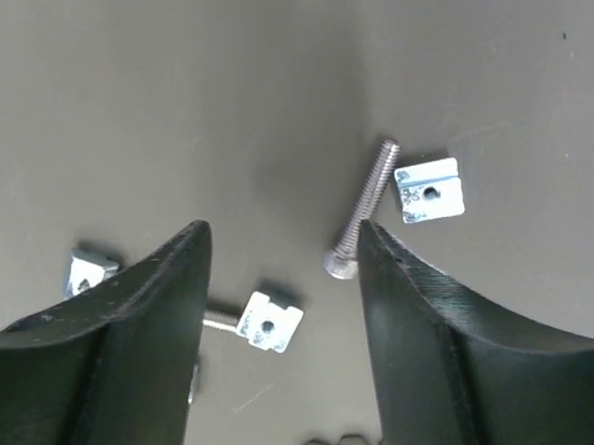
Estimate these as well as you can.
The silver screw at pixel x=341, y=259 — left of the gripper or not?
nope
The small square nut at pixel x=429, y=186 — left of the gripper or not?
nope
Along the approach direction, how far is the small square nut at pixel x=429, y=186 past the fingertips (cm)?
1.4
